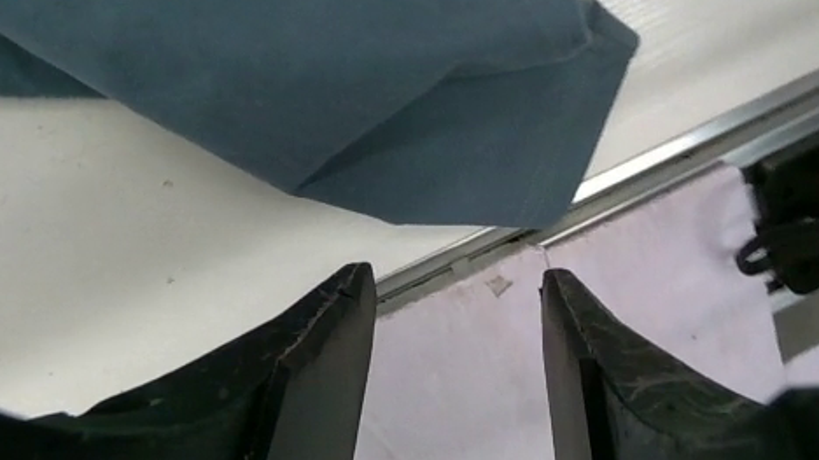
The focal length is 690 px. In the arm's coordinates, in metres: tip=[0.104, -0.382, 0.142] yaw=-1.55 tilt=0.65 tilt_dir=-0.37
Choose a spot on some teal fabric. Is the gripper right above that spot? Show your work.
Teal fabric: at (340, 62)
Spot straight below the gripper: (389, 175)
Error right in the image ≈ -0.017 m
Error up in the image ≈ 0.041 m
Image right, in the arm's axes = (cos(yaw), sin(yaw)) = (cos(-1.55), sin(-1.55)) = (0.021, -1.000)
Image up, in the arm's axes = (-sin(yaw), cos(yaw)) = (1.000, 0.021)
Move = error right × image right + error up × image up = -0.017 × (0.021, -1.000) + 0.041 × (1.000, 0.021) = (0.041, 0.018) m
Goal = tip + move = (0.104, -0.382) + (0.041, 0.018) = (0.145, -0.364) m
Length of the move = √(0.041² + 0.018²) = 0.045 m
Lined up (within 0.02 m)? 0.045 ≥ 0.02, so no
